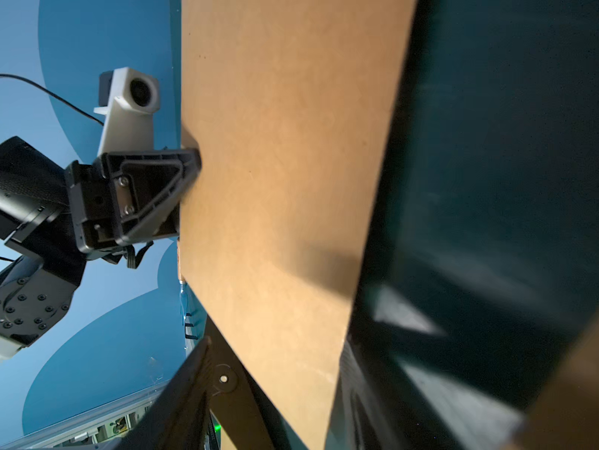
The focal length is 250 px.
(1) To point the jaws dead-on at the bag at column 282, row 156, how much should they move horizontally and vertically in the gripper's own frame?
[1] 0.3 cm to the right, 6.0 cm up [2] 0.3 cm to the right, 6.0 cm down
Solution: 1
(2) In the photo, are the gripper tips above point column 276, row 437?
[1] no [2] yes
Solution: 2
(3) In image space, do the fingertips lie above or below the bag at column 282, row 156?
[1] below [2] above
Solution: 1
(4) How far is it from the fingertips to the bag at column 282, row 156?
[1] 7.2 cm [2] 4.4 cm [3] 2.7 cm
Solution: 1
